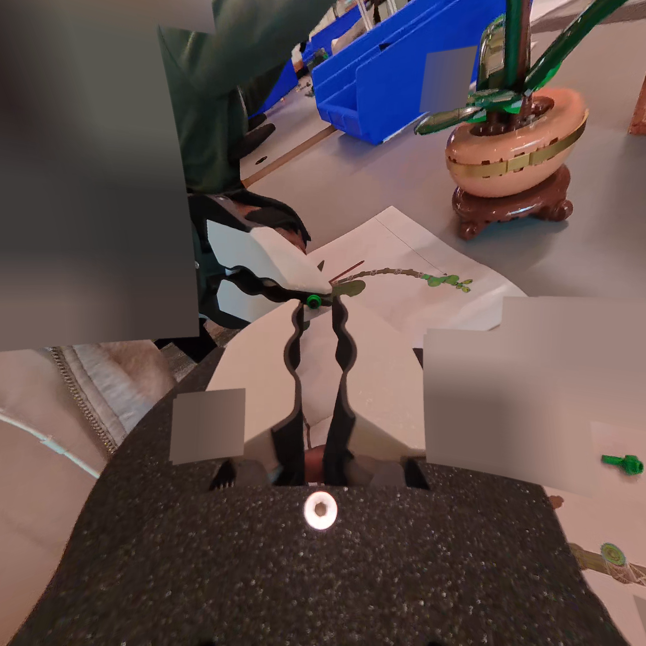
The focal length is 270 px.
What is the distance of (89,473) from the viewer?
0.167 m

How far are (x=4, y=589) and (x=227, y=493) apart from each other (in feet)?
0.573

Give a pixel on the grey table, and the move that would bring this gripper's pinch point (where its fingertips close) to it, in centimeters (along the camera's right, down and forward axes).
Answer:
[349, 175], offset (4.3, -21.8, 27.6)

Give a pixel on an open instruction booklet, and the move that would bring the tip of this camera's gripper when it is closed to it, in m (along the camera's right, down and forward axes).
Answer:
[401,265], offset (0.073, -0.042, 0.105)

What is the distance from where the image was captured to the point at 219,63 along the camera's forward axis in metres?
0.531

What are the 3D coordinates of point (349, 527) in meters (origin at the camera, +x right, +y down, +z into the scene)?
(0.005, 0.036, 0.047)

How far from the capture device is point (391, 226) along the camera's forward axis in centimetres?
29.1

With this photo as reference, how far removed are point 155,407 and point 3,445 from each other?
0.150m

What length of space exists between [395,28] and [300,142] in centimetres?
25.5

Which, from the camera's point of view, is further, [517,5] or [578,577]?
[517,5]

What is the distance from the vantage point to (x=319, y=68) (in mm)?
500

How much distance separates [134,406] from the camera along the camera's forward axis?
0.640ft

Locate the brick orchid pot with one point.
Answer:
(507, 153)

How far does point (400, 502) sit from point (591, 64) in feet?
1.701

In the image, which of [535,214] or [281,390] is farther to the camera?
[535,214]

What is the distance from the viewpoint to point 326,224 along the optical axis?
35.6 centimetres

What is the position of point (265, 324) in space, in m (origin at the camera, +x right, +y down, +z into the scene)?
(-0.022, 0.001, 0.105)

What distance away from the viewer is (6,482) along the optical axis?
139 millimetres

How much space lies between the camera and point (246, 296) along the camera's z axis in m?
0.173
